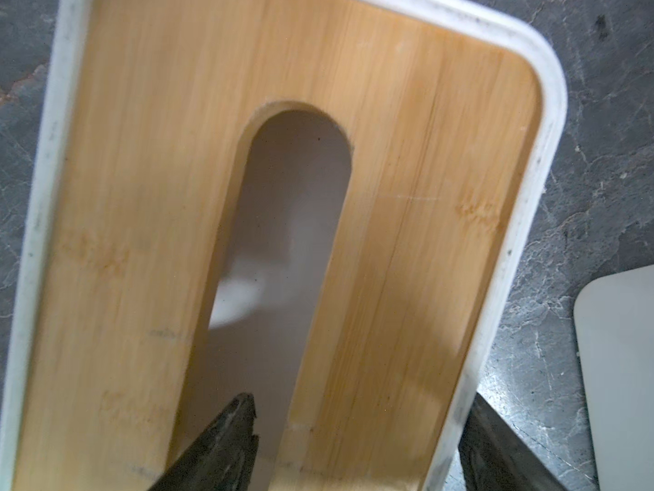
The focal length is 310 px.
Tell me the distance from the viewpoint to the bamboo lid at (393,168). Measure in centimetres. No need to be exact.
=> around 8cm
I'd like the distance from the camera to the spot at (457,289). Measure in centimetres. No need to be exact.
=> around 8cm
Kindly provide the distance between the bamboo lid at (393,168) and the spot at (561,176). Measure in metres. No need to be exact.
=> around 0.10m
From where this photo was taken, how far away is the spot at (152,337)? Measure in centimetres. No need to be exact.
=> around 9cm
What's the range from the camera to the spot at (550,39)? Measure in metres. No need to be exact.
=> around 0.12m
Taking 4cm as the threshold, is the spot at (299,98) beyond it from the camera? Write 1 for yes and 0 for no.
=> 1
